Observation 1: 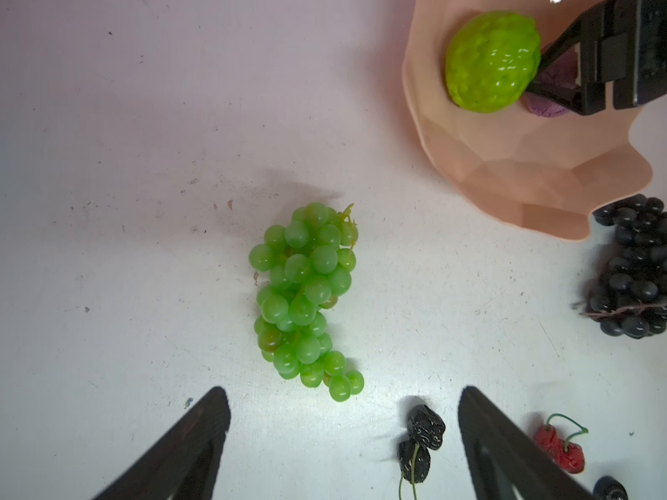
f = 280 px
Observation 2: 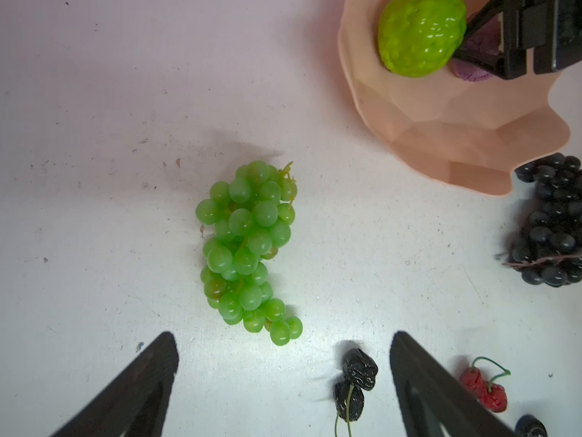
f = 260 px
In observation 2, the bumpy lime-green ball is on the right.
